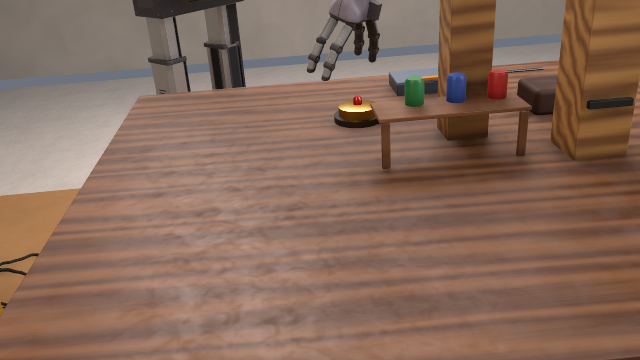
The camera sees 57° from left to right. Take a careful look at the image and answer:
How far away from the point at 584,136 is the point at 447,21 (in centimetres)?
32.9

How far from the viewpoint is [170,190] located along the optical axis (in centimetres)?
107.7

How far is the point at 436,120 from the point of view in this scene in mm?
1318

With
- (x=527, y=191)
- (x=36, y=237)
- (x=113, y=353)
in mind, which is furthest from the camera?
(x=36, y=237)

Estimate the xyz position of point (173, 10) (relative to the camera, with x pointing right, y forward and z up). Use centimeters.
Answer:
(-48.4, 196.1, 56.0)

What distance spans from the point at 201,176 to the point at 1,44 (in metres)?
4.612

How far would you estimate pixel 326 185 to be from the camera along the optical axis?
105.5 centimetres

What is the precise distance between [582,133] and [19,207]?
100.06 inches

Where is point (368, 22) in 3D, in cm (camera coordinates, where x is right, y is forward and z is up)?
(9.1, 111.5, 29.6)

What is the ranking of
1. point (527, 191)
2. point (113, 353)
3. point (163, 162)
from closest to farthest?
1. point (113, 353)
2. point (527, 191)
3. point (163, 162)

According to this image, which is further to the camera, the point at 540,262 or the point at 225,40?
the point at 225,40

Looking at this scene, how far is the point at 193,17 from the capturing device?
4.942 meters

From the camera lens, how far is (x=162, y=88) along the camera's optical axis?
211.2cm

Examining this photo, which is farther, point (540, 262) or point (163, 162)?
point (163, 162)

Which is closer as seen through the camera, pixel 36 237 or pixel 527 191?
pixel 527 191

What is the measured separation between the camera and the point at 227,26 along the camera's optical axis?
86.99 inches

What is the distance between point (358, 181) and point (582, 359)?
0.514 meters

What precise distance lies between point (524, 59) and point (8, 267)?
3.819m

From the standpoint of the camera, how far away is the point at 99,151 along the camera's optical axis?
11.079 feet

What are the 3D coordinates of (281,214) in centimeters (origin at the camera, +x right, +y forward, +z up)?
(-6.3, 96.8, -5.6)

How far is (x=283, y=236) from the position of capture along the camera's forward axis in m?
0.904

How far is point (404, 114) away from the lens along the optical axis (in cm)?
107.7

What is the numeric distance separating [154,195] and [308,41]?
4.232 meters
